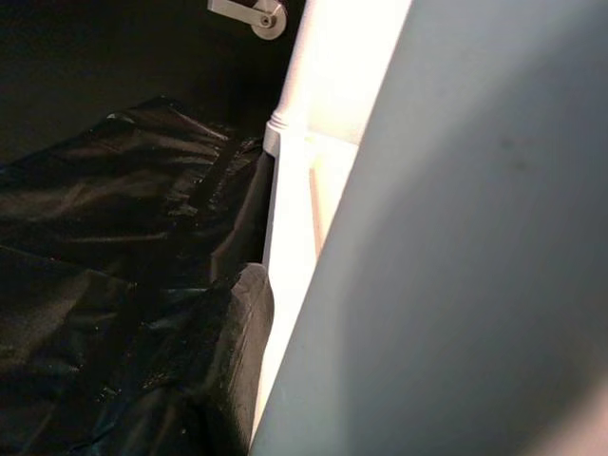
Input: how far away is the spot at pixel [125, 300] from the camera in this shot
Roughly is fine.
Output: 0.23 m
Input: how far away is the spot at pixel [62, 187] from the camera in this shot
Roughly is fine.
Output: 0.29 m
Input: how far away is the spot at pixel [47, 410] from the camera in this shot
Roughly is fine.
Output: 0.16 m
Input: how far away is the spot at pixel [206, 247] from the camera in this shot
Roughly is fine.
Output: 0.31 m
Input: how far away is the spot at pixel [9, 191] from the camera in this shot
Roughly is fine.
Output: 0.27 m
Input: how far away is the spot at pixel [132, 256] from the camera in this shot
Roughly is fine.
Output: 0.26 m
